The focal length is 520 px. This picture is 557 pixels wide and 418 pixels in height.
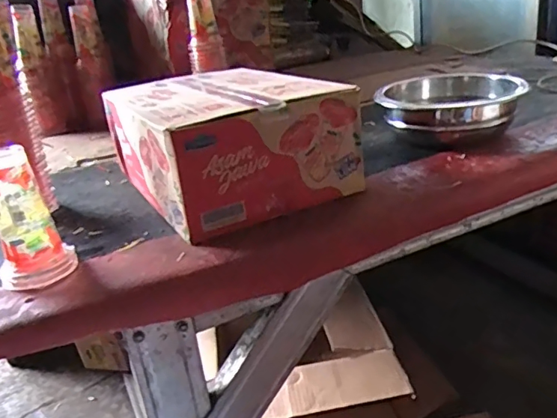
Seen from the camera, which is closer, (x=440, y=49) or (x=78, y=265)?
(x=78, y=265)

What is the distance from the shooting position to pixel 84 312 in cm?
47.4

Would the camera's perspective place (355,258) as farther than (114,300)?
Yes

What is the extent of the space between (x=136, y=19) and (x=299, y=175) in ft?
2.961

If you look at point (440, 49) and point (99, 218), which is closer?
point (99, 218)

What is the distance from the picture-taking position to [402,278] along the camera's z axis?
53.93 inches

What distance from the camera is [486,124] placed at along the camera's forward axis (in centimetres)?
74.9

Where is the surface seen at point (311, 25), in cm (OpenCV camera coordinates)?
(10.9, -61.6, 172.7)

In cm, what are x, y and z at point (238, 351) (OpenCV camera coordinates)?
(-4.8, 17.2, 62.2)

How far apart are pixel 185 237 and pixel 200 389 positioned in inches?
7.32

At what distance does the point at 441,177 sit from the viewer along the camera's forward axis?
65.1 centimetres

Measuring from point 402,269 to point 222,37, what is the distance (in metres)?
0.750

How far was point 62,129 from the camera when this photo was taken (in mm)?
1142

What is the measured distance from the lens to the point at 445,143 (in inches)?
29.47

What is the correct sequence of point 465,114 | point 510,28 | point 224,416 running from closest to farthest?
point 224,416 → point 465,114 → point 510,28

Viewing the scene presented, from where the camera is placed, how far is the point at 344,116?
23.68 inches

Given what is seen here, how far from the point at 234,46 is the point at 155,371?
70.3 cm

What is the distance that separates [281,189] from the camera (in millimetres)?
590

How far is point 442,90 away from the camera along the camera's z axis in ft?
2.708

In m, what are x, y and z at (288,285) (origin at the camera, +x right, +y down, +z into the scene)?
(0.011, 0.086, 0.575)

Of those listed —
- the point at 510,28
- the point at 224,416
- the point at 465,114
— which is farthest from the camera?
the point at 510,28

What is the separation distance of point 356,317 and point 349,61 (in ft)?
3.150

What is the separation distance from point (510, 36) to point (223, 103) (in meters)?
1.248
